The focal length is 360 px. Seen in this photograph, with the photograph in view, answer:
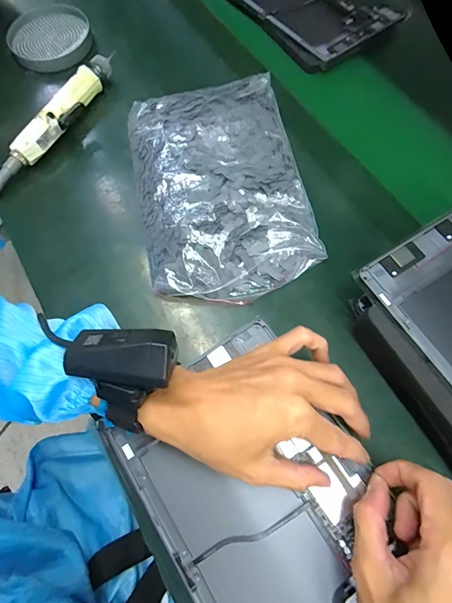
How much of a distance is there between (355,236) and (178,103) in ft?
0.871

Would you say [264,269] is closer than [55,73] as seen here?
Yes

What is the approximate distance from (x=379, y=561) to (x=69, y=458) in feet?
1.328

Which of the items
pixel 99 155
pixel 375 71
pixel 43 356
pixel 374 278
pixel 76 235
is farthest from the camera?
pixel 375 71

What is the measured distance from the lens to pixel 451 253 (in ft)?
1.075

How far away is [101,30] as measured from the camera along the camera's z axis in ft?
1.724

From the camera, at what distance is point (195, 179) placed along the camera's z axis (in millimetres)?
391

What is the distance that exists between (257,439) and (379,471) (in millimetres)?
109

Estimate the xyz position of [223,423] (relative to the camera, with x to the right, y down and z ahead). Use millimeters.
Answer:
(-2, 81, 241)

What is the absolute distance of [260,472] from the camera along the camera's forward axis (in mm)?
253

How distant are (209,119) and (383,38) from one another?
316 millimetres

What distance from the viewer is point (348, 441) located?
0.270m

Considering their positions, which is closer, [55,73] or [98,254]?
[98,254]

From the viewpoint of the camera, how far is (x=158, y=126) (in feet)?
1.385

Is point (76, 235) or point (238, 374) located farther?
point (76, 235)

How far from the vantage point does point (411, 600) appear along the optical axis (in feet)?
0.695

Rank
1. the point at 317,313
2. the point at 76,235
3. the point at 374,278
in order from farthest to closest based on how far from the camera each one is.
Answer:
the point at 76,235
the point at 317,313
the point at 374,278

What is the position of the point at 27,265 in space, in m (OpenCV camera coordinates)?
(-0.226, -0.041, 0.395)

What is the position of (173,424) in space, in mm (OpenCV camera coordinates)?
(-37, 84, 246)

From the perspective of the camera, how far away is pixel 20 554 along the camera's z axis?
0.258 m

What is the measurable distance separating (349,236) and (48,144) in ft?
1.203

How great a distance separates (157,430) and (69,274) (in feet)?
0.729

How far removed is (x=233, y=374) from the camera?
0.265m
